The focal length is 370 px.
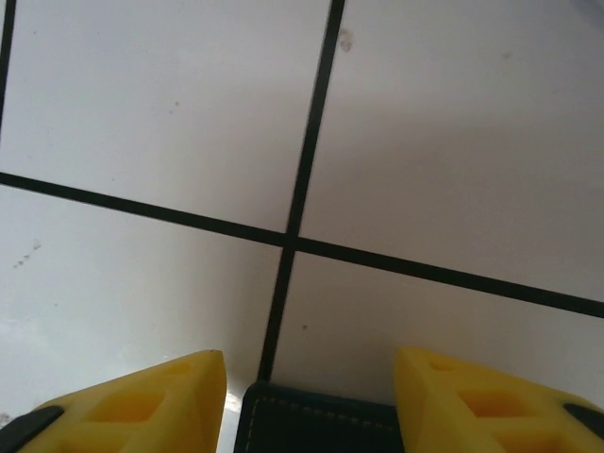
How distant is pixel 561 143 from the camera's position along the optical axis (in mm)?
92

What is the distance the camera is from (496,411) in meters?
0.071

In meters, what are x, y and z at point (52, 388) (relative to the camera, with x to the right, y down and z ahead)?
(-0.080, 0.051, 0.119)

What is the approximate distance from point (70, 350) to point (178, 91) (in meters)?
0.087

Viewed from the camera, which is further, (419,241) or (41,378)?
(41,378)

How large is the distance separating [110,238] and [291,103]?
6.7 centimetres

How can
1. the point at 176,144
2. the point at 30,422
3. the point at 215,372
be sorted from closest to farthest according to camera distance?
the point at 30,422 → the point at 215,372 → the point at 176,144

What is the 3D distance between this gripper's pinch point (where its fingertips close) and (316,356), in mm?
12

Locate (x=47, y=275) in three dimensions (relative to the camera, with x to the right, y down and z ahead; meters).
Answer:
(-0.080, 0.014, 0.117)

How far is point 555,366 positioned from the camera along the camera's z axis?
95 mm

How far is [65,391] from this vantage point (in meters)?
0.118

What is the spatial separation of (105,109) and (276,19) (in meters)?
0.057

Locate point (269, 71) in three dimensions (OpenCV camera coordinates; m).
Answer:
(-0.009, -0.044, 0.102)

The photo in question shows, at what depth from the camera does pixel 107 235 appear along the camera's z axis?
0.113 metres

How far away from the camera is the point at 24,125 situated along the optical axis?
0.377 ft

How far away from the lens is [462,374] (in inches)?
2.90

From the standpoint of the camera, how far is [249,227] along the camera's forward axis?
4.15 inches

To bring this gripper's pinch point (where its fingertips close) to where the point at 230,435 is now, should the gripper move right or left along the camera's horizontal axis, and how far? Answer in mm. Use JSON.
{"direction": "left", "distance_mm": 23}

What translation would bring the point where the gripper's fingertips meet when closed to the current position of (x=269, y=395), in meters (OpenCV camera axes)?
(-0.011, 0.012, 0.010)

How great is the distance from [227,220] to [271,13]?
0.058 m

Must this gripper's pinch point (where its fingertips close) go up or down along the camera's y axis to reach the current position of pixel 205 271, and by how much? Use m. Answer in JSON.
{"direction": "up", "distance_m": 0.023}

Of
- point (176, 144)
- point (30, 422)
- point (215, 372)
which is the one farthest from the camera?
point (176, 144)

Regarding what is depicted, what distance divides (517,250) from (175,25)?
0.112 m

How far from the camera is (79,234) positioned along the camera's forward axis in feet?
0.374

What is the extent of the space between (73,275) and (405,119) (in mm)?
109

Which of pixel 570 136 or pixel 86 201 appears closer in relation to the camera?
pixel 570 136
